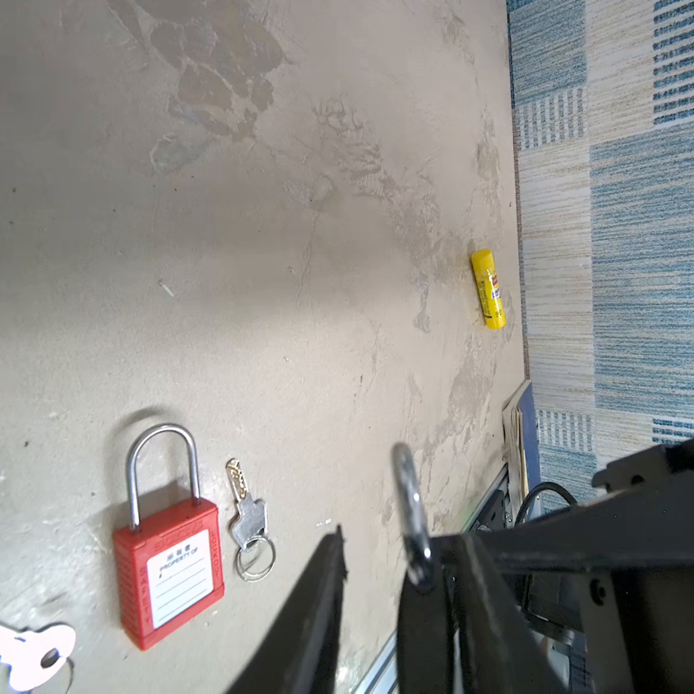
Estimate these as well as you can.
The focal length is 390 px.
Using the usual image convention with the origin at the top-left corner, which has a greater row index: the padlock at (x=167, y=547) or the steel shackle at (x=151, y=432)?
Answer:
the padlock
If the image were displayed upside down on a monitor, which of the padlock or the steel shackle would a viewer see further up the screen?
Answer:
the padlock
